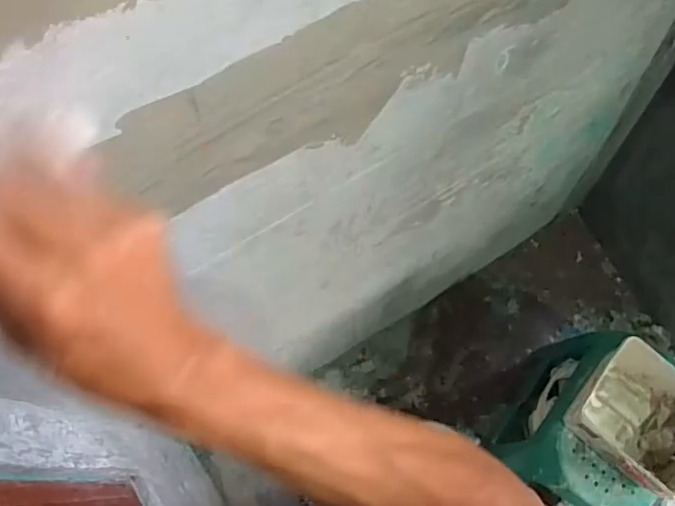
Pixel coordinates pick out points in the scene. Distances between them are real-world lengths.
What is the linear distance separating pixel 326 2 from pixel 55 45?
0.19 meters

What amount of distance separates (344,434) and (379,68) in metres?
0.32

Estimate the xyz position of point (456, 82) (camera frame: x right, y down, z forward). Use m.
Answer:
(0.125, -0.177, 0.618)

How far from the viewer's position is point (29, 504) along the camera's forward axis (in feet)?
1.93

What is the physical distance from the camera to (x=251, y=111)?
1.534 feet

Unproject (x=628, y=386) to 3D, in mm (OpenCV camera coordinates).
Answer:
(519, 236, 992)

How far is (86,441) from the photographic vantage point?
0.81 m

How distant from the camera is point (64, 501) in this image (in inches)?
26.56

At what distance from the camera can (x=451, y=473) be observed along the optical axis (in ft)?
1.11

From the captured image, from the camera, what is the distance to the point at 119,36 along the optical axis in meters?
0.33

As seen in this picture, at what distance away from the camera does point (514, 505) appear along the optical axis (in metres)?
0.34

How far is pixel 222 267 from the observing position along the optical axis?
68.8 cm

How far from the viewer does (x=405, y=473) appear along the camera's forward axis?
33.2 centimetres

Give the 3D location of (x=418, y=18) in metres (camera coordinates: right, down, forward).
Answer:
(0.069, -0.193, 0.483)
